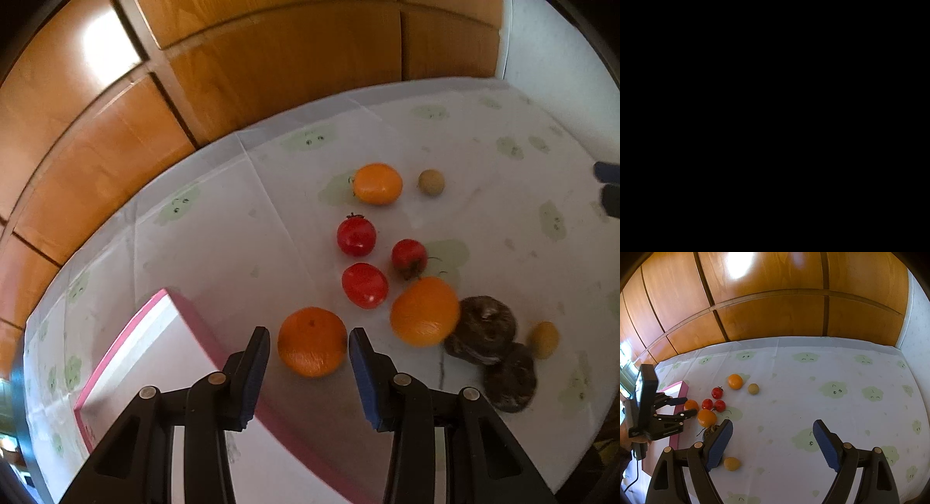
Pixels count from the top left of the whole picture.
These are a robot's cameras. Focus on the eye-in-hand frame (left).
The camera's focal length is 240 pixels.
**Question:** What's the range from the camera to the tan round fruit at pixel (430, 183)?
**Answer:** The depth is 16.9 cm.

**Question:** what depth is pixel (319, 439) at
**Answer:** That's 11.6 cm.

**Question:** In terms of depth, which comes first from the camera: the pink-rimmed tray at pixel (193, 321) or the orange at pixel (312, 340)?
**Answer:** The orange is closer.

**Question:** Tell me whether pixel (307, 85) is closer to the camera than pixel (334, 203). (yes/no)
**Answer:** No.

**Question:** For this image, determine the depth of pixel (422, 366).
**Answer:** About 12.5 cm.

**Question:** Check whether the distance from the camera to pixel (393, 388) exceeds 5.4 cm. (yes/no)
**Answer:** Yes.

